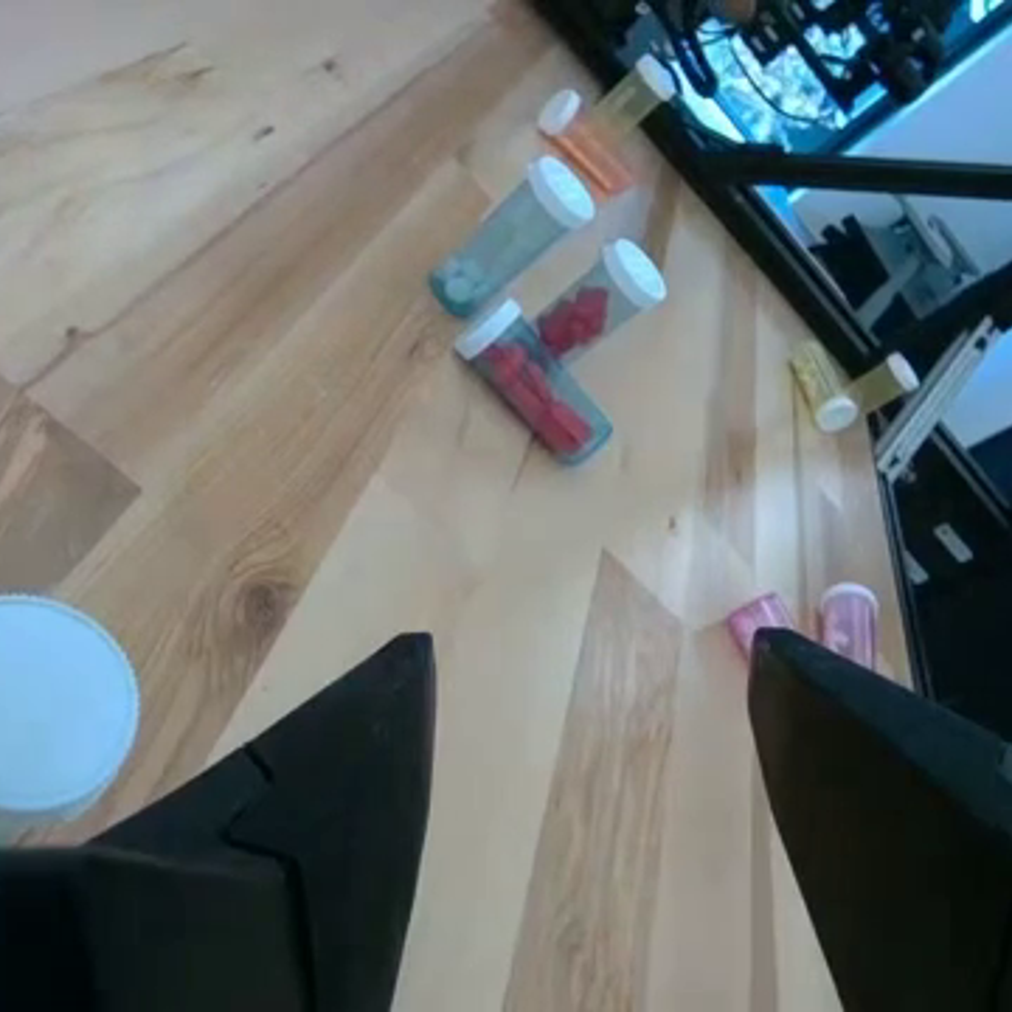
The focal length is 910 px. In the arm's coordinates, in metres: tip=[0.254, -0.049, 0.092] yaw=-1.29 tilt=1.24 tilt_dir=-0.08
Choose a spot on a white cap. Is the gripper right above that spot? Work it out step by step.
White cap: pixel (560, 192)
Spot straight below the gripper: (158, 896)
Offset right in the image ≈ 0.046 m
Offset up in the image ≈ 0.226 m
Image right, in the arm's axes = (cos(yaw), sin(yaw)) = (cos(-1.29), sin(-1.29)) = (0.277, -0.961)
Image up, in the arm's axes = (-sin(yaw), cos(yaw)) = (0.961, 0.277)
Move = offset right * image right + offset up * image up = 0.046 * (0.277, -0.961) + 0.226 * (0.961, 0.277) = (0.230, 0.018) m
Goal = tip + move = (0.254, -0.049) + (0.230, 0.018) = (0.484, -0.031) m
Distance to move = sqrt(0.230^2 + 0.018^2) = 0.231 m
Lined up (within 0.02 m)? 0.231 >= 0.02, so no
